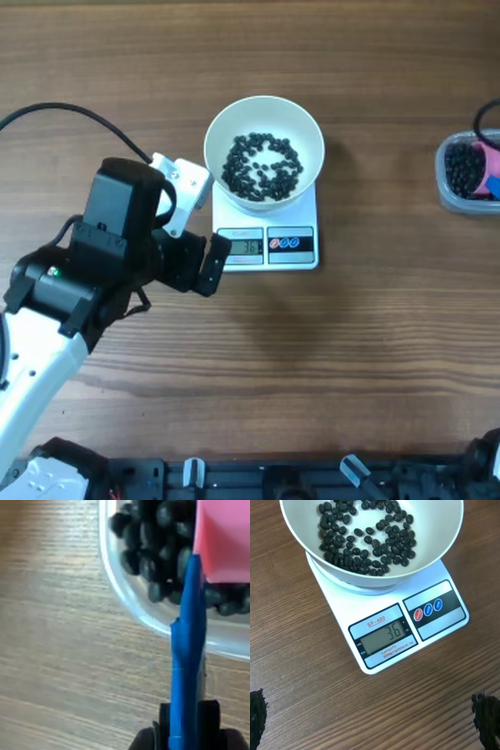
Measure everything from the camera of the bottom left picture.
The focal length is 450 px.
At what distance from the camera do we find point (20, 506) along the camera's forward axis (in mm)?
288

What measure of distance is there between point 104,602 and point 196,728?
185mm

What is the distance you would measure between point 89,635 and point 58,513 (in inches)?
2.99

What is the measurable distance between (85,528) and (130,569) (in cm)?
11.1

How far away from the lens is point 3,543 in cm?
29.8

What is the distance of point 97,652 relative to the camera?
26.8 cm

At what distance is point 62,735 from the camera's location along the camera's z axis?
28.8cm

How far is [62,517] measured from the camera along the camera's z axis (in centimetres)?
27.2

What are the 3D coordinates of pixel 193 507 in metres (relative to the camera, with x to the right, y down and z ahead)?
(0.024, -0.041, 0.151)

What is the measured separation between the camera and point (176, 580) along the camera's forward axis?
0.514ft

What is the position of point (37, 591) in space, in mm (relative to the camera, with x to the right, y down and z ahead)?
(-52, -21, 287)

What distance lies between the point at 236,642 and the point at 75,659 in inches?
5.61

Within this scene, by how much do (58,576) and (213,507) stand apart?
16.6 cm

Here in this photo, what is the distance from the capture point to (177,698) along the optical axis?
0.274ft

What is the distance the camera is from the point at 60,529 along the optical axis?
273 mm

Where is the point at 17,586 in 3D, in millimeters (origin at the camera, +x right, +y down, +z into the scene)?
(-67, -25, 295)

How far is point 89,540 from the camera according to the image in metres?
0.263

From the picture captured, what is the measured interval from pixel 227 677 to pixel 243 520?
119 mm
